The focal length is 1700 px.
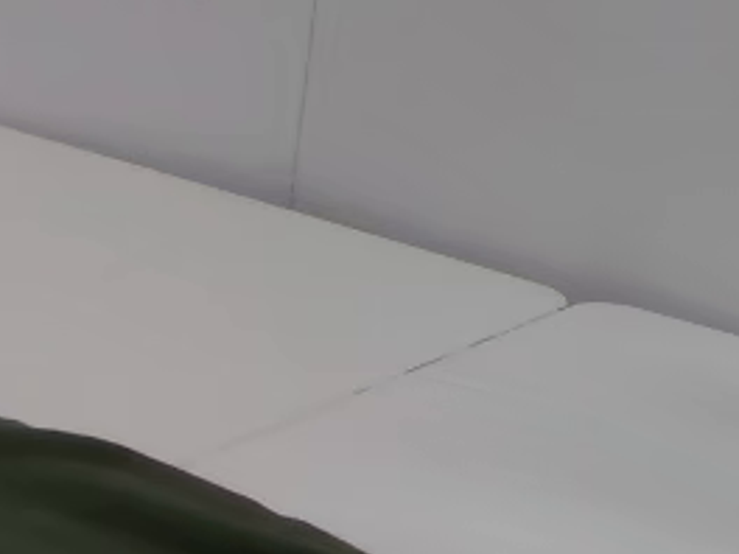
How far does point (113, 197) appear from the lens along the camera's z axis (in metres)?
1.01

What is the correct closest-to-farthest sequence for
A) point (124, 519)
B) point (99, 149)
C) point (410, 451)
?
point (124, 519) → point (410, 451) → point (99, 149)

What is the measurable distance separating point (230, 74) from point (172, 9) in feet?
0.18

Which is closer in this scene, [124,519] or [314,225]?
[124,519]

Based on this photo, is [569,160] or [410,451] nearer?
[410,451]

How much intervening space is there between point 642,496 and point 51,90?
590mm

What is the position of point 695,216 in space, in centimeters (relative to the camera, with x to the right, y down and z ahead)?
(17.3, -3.1, 89.6)

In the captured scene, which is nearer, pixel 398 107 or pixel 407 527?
pixel 407 527

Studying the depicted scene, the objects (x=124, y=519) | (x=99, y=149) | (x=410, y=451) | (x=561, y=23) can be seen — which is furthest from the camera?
(x=99, y=149)

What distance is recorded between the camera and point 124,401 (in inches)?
27.24

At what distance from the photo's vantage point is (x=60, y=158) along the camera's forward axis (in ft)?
3.55

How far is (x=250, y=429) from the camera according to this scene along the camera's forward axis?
2.234 ft

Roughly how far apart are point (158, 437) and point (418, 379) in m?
0.14

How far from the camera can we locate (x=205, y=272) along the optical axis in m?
0.88

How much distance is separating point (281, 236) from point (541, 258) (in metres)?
0.15

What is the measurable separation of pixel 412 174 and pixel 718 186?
0.19 m

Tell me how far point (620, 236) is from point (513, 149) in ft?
0.26

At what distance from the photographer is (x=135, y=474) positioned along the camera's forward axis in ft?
1.99

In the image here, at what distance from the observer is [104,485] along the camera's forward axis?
0.59 metres

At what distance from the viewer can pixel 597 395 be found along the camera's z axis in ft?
2.52

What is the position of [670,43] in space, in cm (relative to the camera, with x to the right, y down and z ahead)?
(15.8, -12.4, 88.7)

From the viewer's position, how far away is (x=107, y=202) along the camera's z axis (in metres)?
0.99

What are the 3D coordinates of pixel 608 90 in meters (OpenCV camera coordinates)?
(0.129, -0.101, 0.911)
